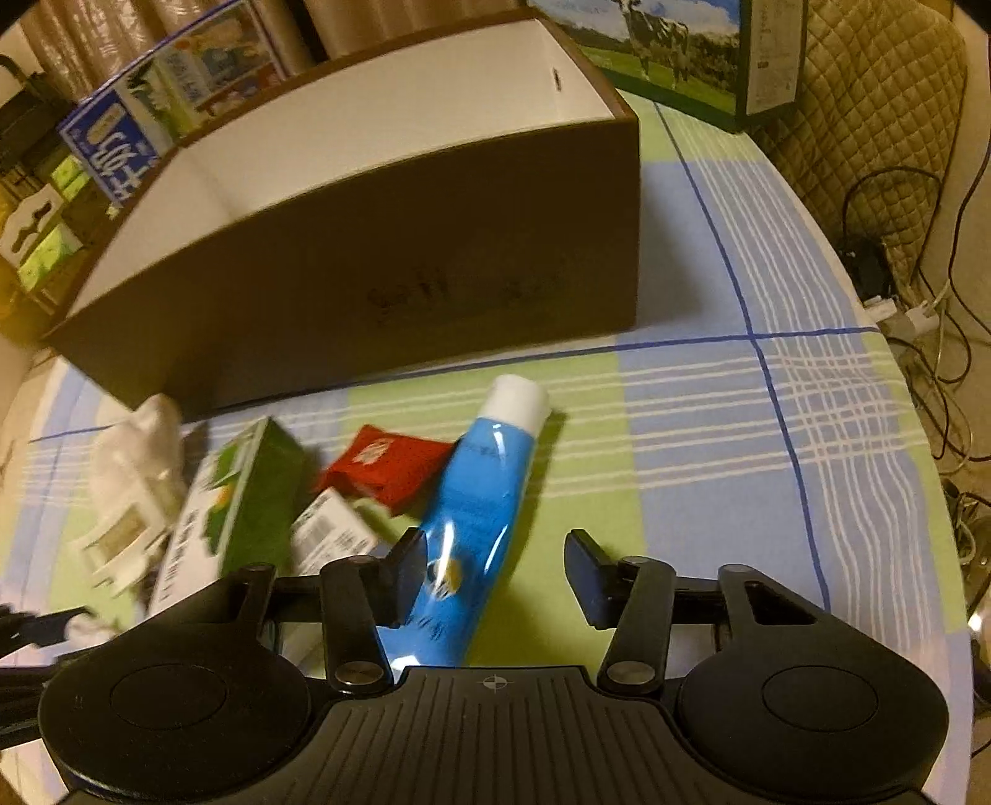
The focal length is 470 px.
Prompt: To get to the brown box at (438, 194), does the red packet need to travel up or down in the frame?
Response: Up

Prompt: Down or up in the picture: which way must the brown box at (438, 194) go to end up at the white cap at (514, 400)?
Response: Down

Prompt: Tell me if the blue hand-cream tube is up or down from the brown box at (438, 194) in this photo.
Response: Down

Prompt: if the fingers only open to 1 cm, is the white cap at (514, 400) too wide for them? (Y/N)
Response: Y

